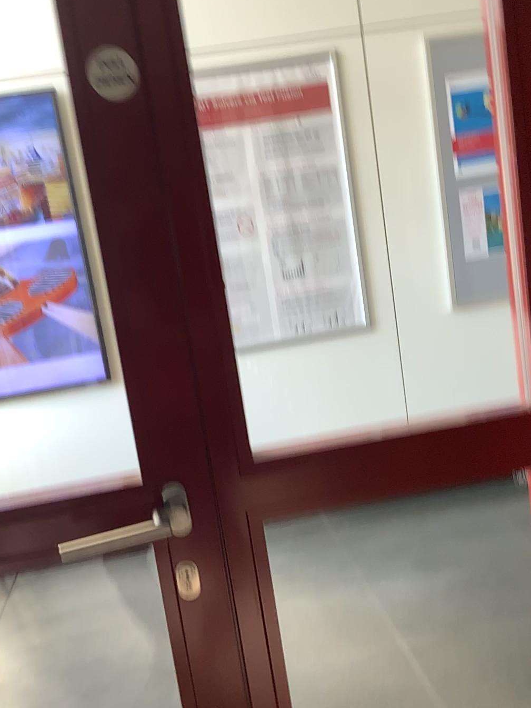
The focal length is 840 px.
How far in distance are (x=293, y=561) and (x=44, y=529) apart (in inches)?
101

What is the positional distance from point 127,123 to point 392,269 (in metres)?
2.93

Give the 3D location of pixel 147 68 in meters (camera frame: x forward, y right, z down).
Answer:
(1.04, -0.14, -0.35)

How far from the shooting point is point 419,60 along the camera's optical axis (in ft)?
12.4

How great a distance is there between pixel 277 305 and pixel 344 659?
167cm

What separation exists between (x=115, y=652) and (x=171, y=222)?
231 centimetres

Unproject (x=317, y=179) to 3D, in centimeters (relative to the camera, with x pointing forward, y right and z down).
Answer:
(377, 23, -78)

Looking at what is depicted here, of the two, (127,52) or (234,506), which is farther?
(234,506)

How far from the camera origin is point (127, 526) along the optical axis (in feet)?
3.61

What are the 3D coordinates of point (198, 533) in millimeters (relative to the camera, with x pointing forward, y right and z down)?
(1123, -90, 242)

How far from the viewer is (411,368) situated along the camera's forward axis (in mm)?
3931

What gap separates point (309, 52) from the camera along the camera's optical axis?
12.1ft

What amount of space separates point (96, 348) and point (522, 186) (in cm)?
277

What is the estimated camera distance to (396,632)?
281cm

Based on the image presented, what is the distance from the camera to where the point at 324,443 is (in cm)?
115

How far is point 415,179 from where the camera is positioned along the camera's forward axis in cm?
383

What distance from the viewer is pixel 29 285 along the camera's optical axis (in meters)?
3.61

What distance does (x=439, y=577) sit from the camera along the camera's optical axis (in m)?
3.19

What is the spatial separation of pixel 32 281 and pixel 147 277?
106 inches
